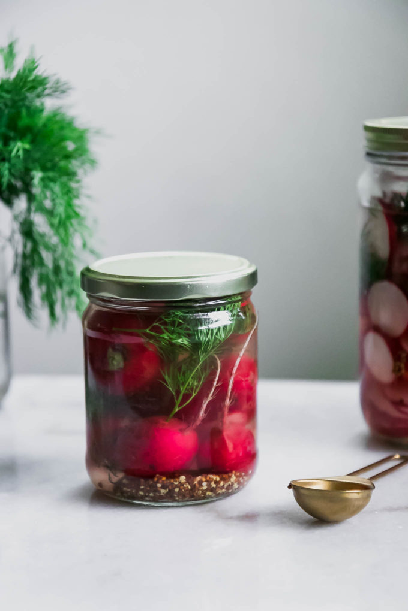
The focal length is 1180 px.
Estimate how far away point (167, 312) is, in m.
0.534
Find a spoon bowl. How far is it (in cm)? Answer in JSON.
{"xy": [332, 496], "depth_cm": 52.7}
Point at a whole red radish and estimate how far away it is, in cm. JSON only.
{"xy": [156, 447], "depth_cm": 53.7}
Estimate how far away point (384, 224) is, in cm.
60.5
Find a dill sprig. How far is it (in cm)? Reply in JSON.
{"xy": [193, 344], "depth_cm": 53.6}
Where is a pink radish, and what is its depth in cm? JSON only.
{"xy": [378, 357], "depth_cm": 62.2}
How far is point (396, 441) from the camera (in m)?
0.634
